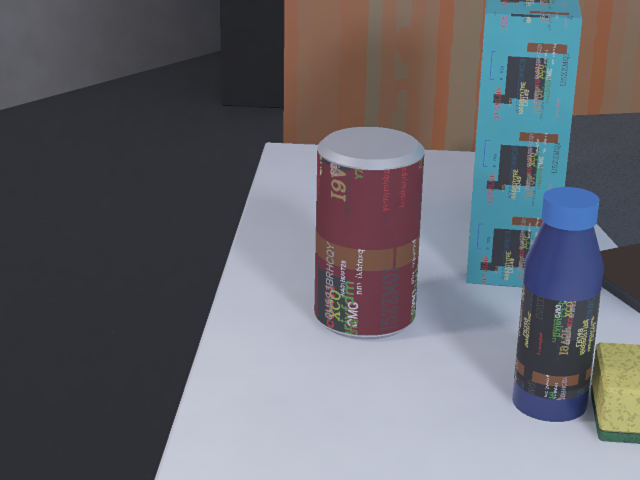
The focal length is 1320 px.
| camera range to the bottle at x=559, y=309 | 72.2cm |
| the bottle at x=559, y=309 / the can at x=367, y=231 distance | 13.6cm |
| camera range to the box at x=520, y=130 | 86.0cm |
